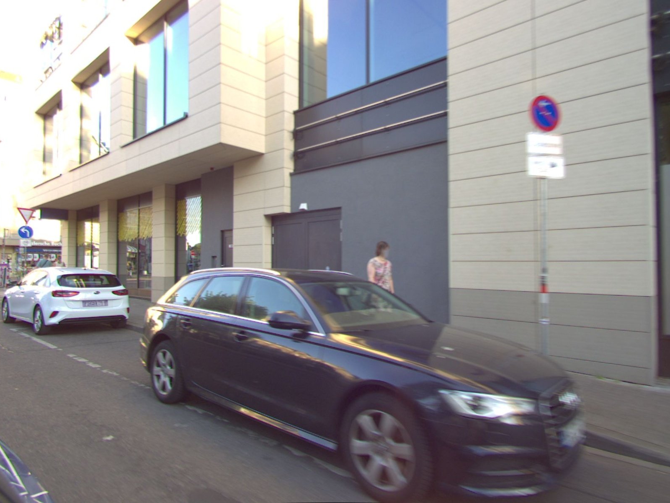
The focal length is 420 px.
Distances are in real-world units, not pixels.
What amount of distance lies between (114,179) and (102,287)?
4799mm

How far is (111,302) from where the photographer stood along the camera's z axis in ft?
31.1

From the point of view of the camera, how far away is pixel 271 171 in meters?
9.77

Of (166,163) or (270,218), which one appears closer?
(270,218)

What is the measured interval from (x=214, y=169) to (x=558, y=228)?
880 centimetres

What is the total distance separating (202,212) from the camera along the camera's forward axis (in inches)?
478

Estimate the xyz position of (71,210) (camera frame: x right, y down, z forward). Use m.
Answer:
(-12.23, -1.86, 19.40)

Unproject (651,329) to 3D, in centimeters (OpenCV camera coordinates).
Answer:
(380, 91, 501)

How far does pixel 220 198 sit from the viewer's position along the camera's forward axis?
1155 cm

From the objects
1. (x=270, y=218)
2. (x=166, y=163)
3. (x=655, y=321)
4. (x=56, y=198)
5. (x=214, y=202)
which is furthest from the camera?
(x=56, y=198)

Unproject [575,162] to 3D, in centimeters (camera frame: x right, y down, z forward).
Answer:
(262, -94, 454)

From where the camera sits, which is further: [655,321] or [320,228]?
[320,228]

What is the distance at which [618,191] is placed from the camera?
5.26 metres

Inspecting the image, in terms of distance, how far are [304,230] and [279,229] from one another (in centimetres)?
92

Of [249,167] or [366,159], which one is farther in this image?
[249,167]

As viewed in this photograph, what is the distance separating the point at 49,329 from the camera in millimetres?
8913

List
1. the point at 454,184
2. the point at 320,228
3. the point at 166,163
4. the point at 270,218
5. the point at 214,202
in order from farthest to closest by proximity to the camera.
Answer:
the point at 214,202
the point at 166,163
the point at 270,218
the point at 320,228
the point at 454,184

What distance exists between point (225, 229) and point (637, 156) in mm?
9230

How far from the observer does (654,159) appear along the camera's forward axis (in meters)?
5.02

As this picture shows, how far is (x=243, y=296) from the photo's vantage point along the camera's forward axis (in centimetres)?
494

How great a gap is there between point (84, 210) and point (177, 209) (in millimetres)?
8694

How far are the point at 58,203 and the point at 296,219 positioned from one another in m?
13.0

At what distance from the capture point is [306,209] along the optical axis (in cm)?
927
